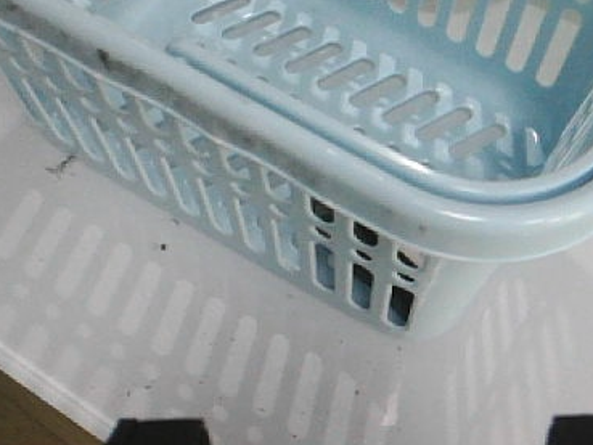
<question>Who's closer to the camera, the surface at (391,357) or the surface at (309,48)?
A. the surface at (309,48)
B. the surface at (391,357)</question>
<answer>B. the surface at (391,357)</answer>
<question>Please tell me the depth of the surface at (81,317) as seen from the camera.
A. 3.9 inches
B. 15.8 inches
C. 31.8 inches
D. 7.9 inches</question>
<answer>B. 15.8 inches</answer>
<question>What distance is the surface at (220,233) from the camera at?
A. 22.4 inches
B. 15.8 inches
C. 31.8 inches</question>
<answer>B. 15.8 inches</answer>
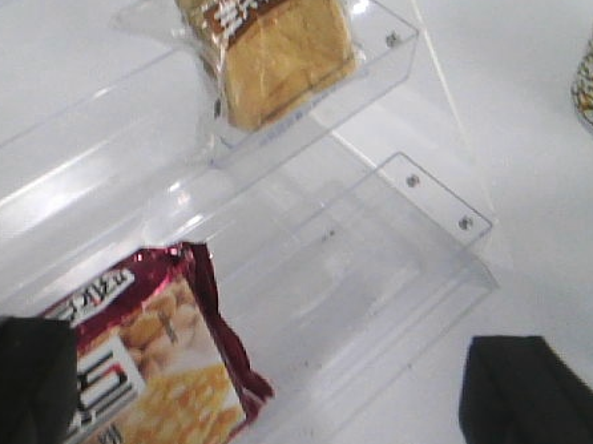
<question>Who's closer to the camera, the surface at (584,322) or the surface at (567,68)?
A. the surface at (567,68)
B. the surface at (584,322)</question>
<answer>B. the surface at (584,322)</answer>
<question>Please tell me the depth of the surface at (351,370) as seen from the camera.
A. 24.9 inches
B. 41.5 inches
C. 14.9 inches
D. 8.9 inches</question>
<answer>C. 14.9 inches</answer>
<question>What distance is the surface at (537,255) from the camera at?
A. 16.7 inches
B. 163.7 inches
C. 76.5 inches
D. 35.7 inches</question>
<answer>A. 16.7 inches</answer>
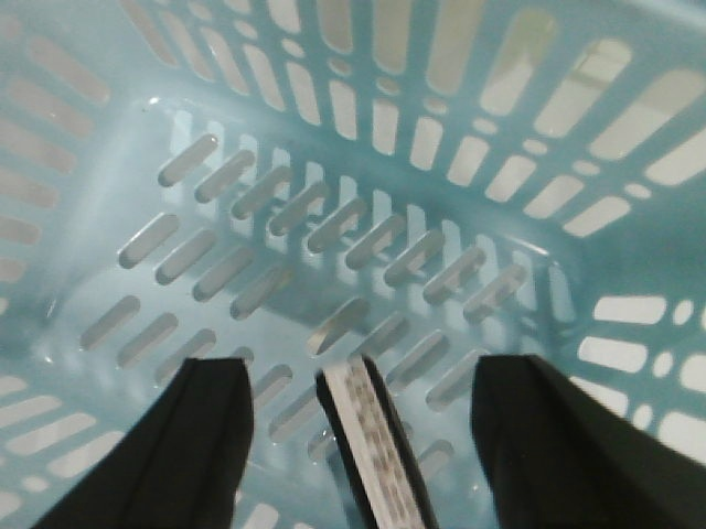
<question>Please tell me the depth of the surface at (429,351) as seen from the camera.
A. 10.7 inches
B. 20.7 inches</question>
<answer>A. 10.7 inches</answer>
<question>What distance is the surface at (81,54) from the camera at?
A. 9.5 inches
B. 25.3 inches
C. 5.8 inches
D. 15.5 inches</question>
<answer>A. 9.5 inches</answer>
